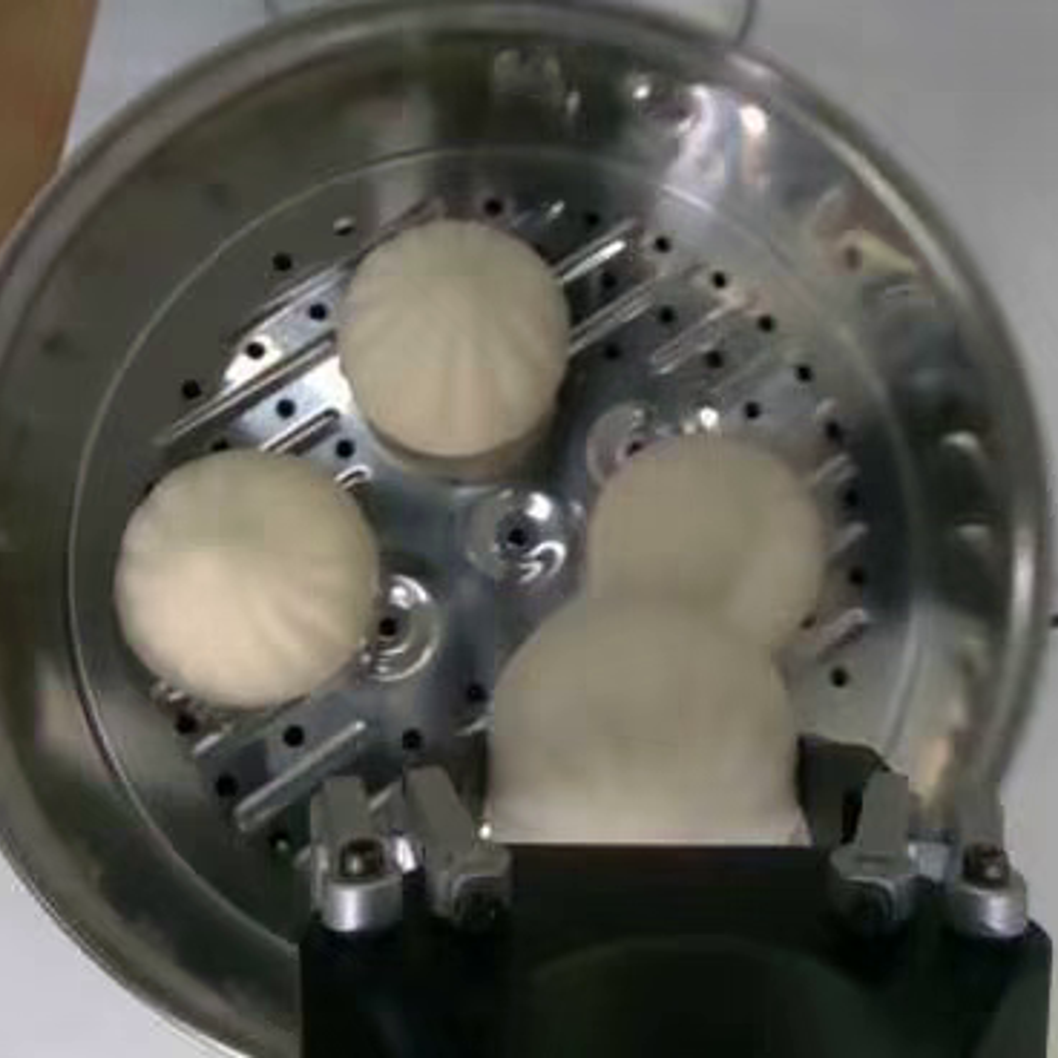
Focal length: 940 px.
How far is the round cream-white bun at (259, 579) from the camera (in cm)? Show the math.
Physical size ≈ 7.2 cm
Opposite edges: (116, 579), (378, 579)
Size in pixels = 378 - 116 = 262 px
Depth = focal length × physical size / size in pixels = 940 × 7.2 / 262 = 25.8 cm
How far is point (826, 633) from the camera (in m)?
0.319
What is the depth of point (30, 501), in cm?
27.4
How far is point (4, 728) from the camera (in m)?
0.232
